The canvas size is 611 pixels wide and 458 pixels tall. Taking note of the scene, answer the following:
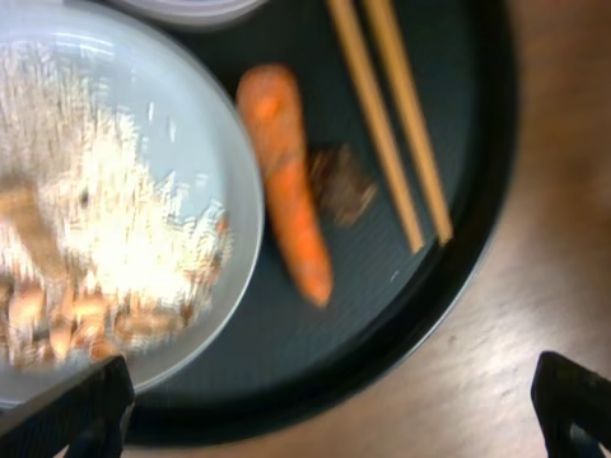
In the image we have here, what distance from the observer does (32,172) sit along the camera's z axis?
0.199 metres

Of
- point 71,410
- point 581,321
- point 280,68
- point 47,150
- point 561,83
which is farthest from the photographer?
point 581,321

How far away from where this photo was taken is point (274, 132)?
0.676 feet

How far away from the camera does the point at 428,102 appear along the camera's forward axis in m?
0.243

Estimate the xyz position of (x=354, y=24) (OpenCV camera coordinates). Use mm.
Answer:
(28, -115, 231)

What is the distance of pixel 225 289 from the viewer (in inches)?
8.99

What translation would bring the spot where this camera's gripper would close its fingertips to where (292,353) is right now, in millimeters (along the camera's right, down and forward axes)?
(-14, 40, 152)

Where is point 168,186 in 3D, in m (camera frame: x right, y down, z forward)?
(-0.072, -0.022, 0.223)

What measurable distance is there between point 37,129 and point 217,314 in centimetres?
12.5

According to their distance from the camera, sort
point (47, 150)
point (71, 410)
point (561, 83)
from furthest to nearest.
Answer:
point (561, 83), point (47, 150), point (71, 410)

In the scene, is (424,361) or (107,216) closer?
(107,216)

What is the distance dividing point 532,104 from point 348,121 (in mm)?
127

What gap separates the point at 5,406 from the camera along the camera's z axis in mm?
209

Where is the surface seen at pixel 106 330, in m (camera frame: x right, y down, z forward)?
(-0.103, 0.053, 0.223)

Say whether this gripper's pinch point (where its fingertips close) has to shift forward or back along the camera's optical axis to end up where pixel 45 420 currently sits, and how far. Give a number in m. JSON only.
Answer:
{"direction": "back", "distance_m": 0.024}

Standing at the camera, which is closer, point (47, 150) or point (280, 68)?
point (47, 150)

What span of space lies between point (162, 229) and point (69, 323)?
0.065 meters

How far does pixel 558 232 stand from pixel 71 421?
0.293 m

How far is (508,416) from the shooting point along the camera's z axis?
0.920 feet

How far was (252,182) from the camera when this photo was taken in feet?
0.711

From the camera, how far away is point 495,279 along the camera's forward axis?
267mm

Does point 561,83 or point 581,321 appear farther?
point 581,321

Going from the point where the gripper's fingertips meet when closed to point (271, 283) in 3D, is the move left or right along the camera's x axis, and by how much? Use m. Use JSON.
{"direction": "left", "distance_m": 0.025}

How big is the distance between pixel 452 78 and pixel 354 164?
3.19 inches

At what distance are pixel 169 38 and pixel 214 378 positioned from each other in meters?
0.186

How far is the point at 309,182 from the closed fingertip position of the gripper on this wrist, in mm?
143

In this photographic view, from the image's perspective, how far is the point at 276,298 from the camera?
242mm
